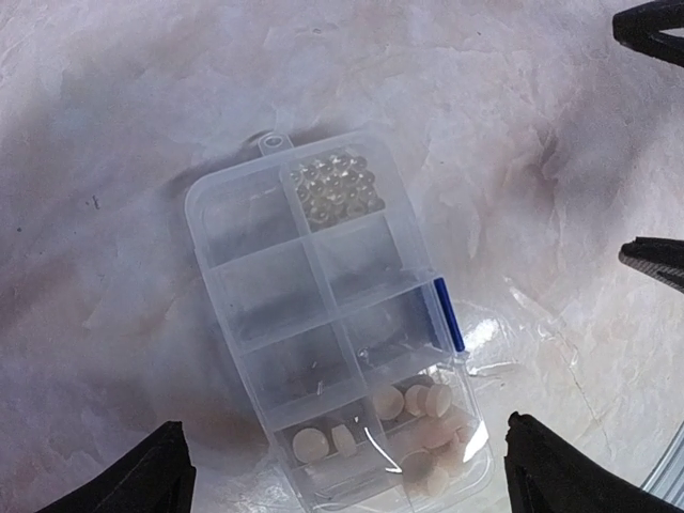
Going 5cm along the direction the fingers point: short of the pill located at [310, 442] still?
Nope.
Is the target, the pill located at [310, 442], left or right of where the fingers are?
I'd say left.
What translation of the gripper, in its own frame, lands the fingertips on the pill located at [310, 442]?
Go 1.3cm to the left, 2.6cm down and 1.9cm forward.
